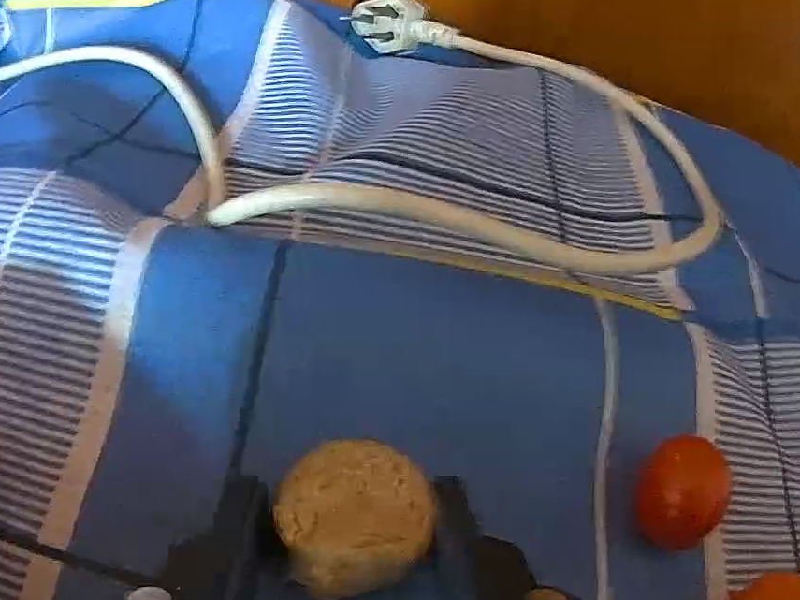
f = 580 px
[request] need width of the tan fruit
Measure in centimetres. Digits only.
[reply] 3.2
